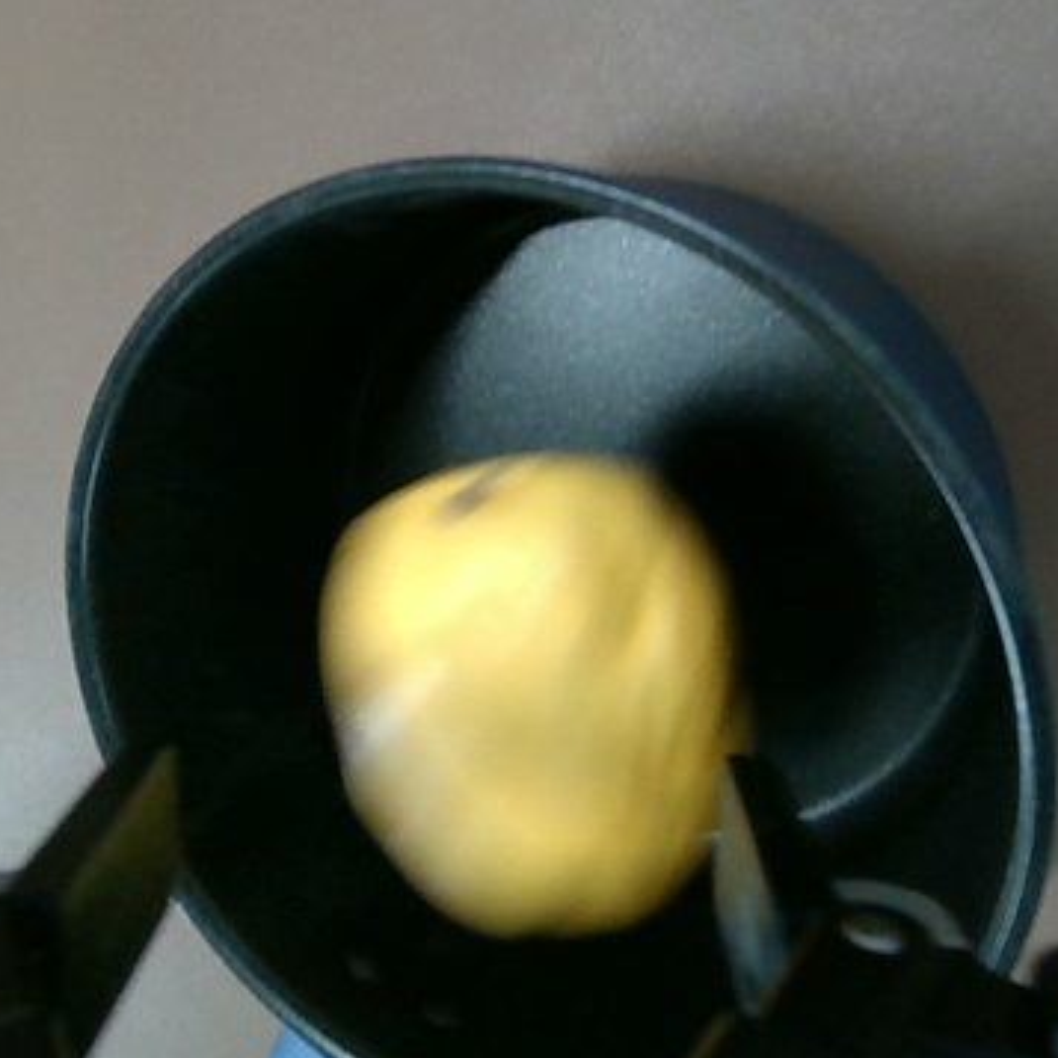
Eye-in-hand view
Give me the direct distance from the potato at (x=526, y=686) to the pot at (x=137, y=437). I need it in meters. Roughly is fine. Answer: Roughly 0.09 meters
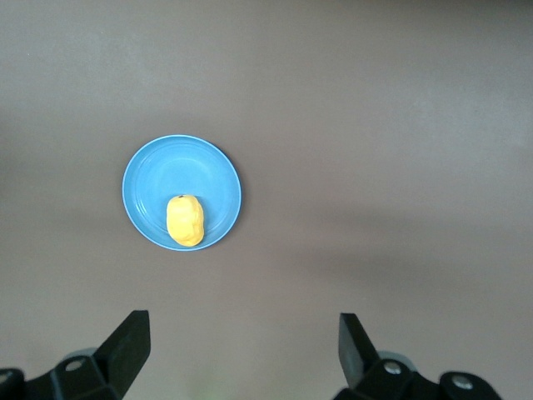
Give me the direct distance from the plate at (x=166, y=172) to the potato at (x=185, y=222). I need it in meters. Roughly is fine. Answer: Roughly 0.10 meters
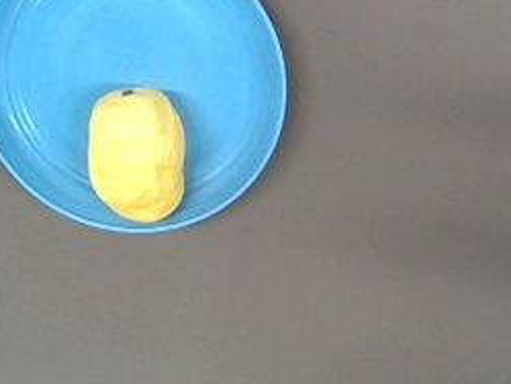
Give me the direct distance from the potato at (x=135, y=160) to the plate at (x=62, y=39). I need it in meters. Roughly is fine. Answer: Roughly 0.10 meters
